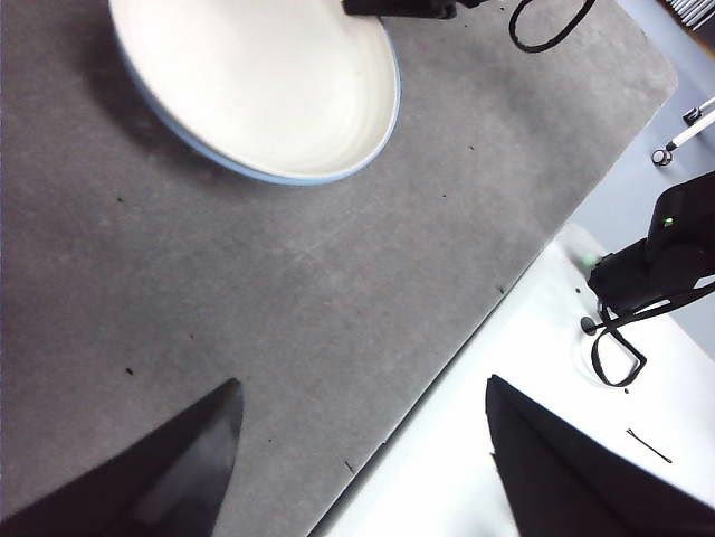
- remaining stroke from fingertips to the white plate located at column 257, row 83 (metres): 0.361
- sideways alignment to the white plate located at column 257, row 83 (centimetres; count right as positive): -9.4
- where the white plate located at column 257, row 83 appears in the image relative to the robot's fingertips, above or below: above
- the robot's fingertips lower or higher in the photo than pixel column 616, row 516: higher
